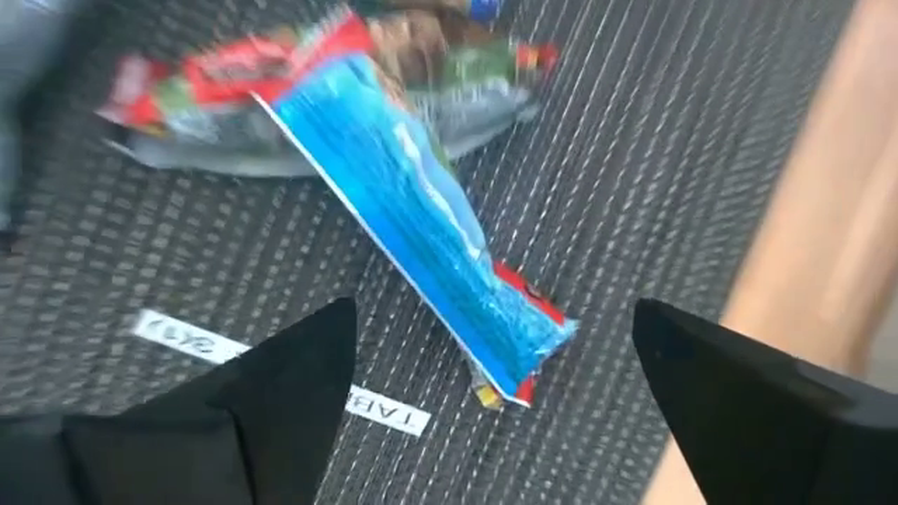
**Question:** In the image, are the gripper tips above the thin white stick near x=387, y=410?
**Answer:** yes

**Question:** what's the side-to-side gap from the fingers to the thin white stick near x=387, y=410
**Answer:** left by 3.2 centimetres

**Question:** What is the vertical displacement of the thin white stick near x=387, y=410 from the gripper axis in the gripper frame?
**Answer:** down by 5.7 centimetres

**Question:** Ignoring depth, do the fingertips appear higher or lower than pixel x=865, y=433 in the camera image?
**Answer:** higher

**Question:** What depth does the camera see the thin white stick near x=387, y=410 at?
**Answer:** 16.6 centimetres

